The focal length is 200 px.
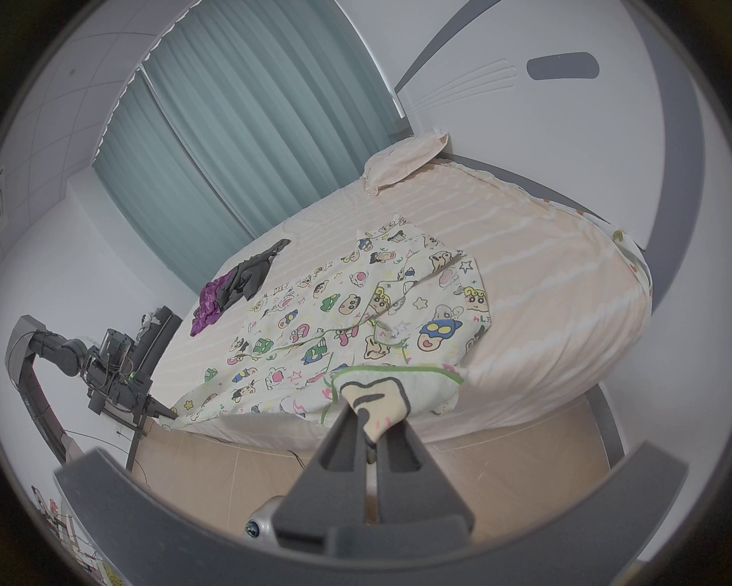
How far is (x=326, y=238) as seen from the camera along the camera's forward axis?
69.7 cm

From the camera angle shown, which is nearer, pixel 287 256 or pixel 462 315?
pixel 462 315

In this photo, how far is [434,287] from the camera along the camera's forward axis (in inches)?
12.46

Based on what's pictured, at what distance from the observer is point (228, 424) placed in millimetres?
353

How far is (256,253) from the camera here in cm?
111.5

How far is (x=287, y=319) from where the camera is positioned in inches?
17.61

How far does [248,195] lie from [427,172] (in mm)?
1671

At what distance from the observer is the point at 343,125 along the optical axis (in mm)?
1282

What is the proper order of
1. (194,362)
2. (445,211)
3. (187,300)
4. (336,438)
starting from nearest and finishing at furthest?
(336,438) < (445,211) < (194,362) < (187,300)

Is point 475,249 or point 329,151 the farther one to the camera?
point 329,151

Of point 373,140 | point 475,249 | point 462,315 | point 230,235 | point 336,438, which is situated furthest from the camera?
point 230,235

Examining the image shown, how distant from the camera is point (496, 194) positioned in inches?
15.89

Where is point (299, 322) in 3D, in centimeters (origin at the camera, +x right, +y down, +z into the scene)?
(-14.2, 6.2, 41.2)

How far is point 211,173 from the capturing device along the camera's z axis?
1.385 meters

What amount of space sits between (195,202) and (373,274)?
7.504ft

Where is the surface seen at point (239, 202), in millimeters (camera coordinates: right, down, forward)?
(-1223, -885, 1614)

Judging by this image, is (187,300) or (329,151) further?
(187,300)

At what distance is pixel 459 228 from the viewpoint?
0.393 metres

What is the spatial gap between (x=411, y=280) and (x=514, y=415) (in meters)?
0.289

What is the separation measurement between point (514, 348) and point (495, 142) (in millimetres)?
528

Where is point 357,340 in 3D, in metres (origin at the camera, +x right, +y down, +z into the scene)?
(-0.013, 0.071, 0.298)

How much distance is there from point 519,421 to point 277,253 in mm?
1039

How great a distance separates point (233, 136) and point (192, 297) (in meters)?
2.226
